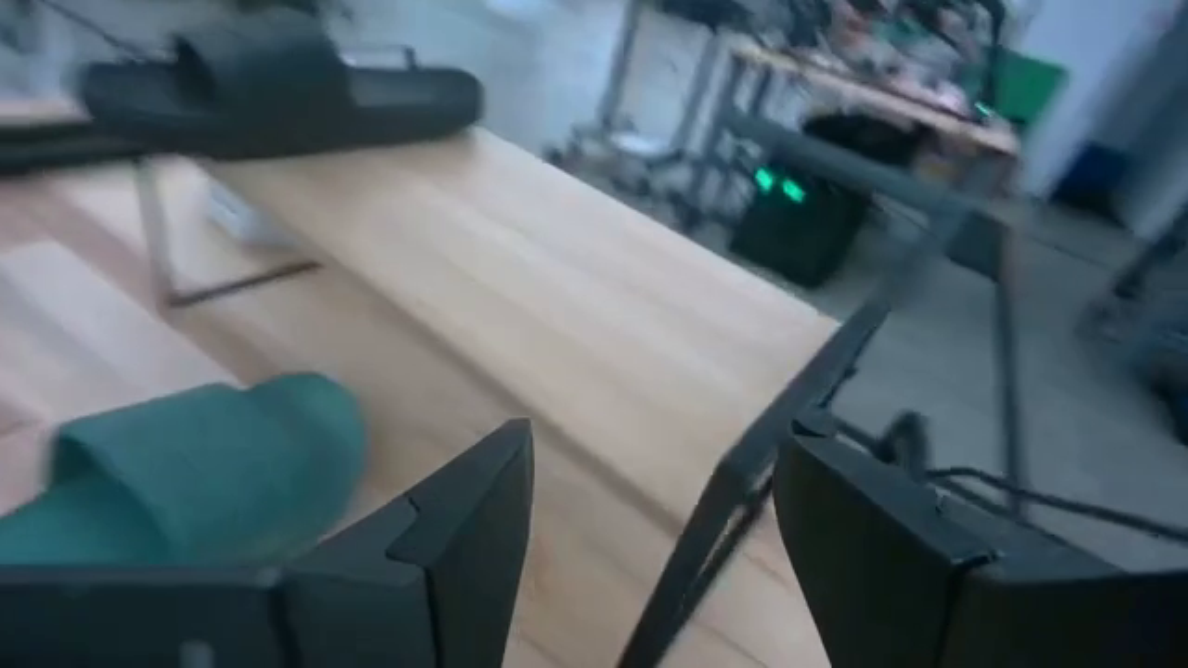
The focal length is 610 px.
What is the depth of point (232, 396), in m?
0.32
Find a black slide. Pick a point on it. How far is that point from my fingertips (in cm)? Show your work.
Where the fingertips would meet: pixel (655, 441), depth ~ 10.9 cm
Black slide: pixel (257, 95), depth ~ 31.5 cm
Ahead = object depth - fingertip depth = 31.5 - 10.9 = 20.6 cm
Right of the fingertips ~ -19.0 cm
Down from the fingertips ~ -14.7 cm
Straight-line distance = sqrt(ahead**2 + right**2 + down**2) = sqrt(20.6**2 + (-19.0)**2 + (-14.7)**2) = 31.6 cm
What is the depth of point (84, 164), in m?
0.56
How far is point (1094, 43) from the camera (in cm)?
322.4
